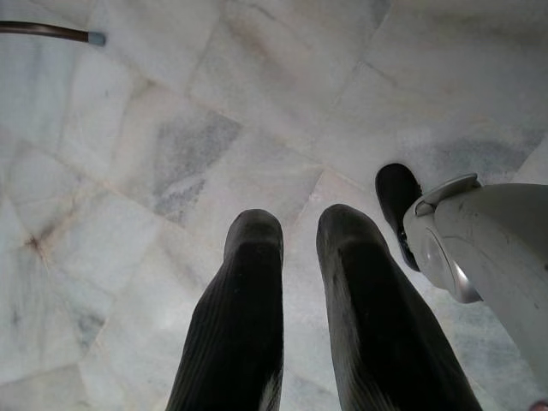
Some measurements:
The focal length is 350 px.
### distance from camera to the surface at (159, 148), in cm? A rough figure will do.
Approx. 74 cm.

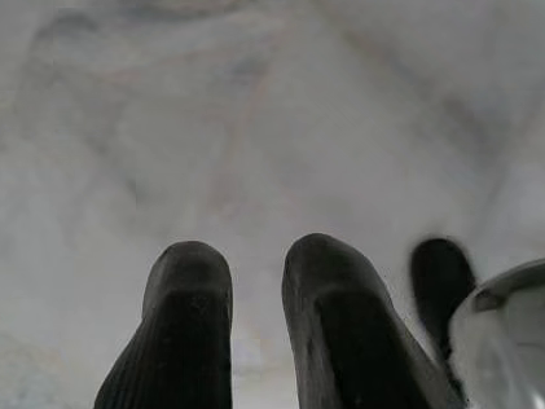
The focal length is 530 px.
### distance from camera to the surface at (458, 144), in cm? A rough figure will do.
Approx. 65 cm.

